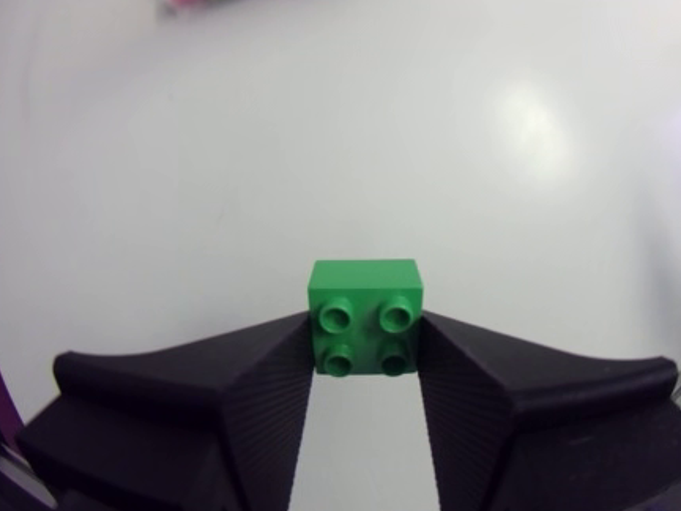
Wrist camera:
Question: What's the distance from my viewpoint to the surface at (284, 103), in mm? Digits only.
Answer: 227

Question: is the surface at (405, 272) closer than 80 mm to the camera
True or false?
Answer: False

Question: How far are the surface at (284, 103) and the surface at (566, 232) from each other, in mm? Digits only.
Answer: 222

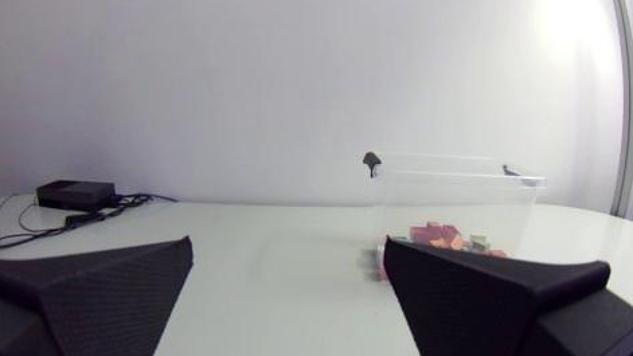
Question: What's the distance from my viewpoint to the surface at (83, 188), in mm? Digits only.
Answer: 649

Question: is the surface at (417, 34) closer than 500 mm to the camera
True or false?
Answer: False

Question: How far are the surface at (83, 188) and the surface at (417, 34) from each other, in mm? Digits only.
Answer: 1005

